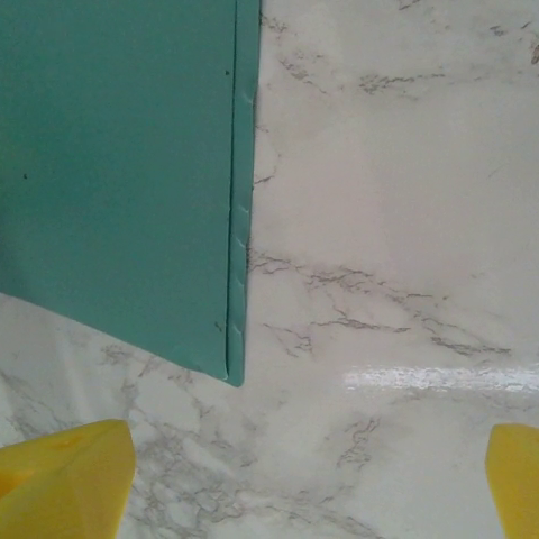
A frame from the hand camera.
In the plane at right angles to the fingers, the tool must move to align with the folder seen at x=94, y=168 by 12 cm to the left and 2 cm up.
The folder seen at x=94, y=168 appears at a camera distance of 24 cm.
